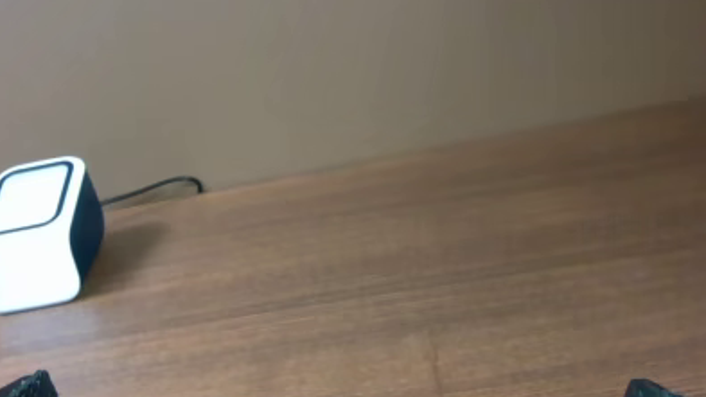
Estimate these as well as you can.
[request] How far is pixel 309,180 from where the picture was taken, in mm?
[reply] 621 millimeters.
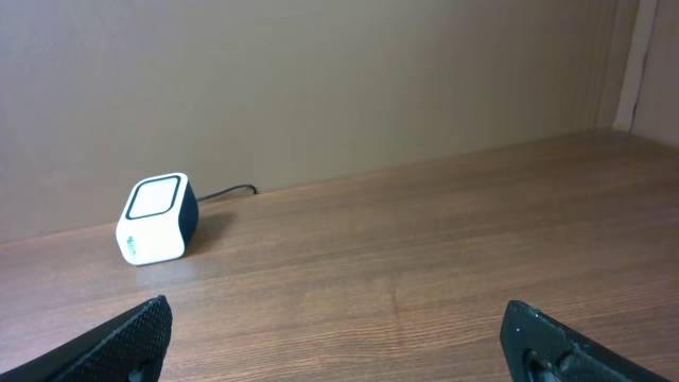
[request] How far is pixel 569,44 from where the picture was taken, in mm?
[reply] 575 millimeters.
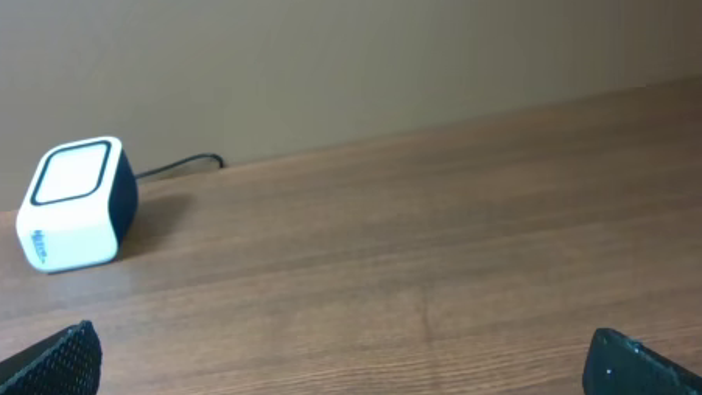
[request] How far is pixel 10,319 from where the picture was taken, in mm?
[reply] 437 millimeters.
